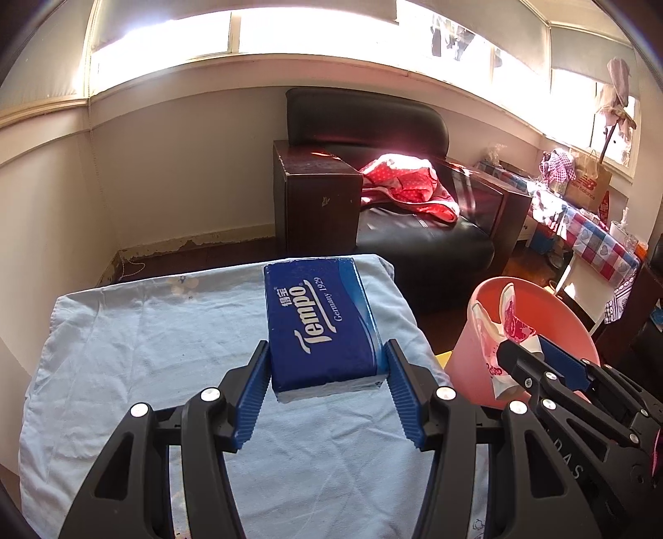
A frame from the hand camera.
**Question:** gripper aperture needed for the blue tissue pack? Use a full sentence.
**Answer:** The true width of the blue tissue pack is 5.0 centimeters.

**Question:** Which one is less deep in the scene, the pink bucket or the blue tissue pack? Use a full sentence.
**Answer:** Between the pink bucket and the blue tissue pack, the lens is nearest to the blue tissue pack.

**Question:** If I'm looking through this camera, how far away is the red dotted garment? Use a full sentence.
**Answer:** Measured from the camera, the red dotted garment is 86.0 centimeters away.

**Question:** How distant is the blue tissue pack at pixel (325, 345) from the light blue cloth at pixel (330, 467)? Use a full sentence.
**Answer:** Going straight from the light blue cloth at pixel (330, 467) to the blue tissue pack at pixel (325, 345) covers 12.6 centimeters.

**Question:** Estimate the distance between the camera and the light blue cloth. Use a full sentence.
**Answer:** Relative to the camera, the light blue cloth sits at a depth of 15.9 centimeters.

